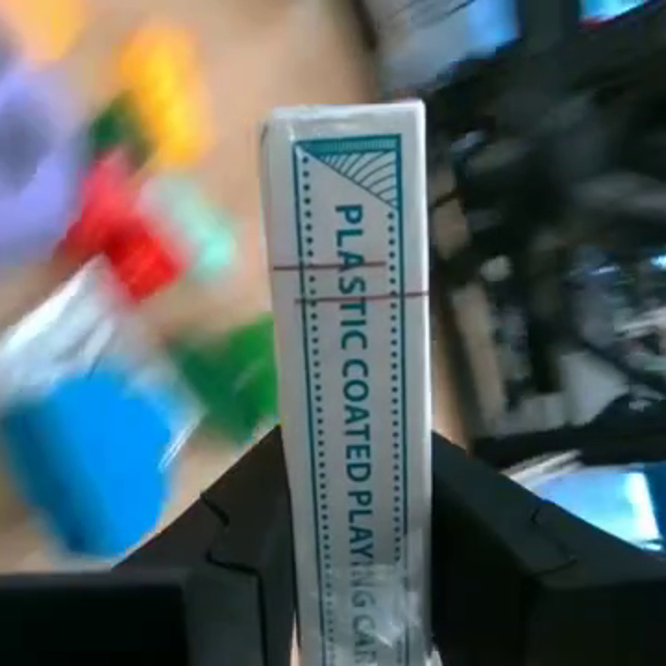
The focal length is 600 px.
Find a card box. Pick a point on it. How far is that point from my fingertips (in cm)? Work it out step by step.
Where the fingertips would meet: at (349, 444), depth ≈ 11.0 cm
Card box: at (345, 333), depth ≈ 7.3 cm
Ahead = object depth − fingertip depth = 7.3 − 11.0 = -3.7 cm
Right of the fingertips ≈ -0.4 cm
Down from the fingertips ≈ -2.0 cm
Total distance = √(ahead² + right² + down²) = √((-3.7)² + (-0.4)² + (-2.0)²) = 4.2 cm
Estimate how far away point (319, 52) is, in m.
0.538
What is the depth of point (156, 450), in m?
0.226
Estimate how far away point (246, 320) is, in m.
0.372
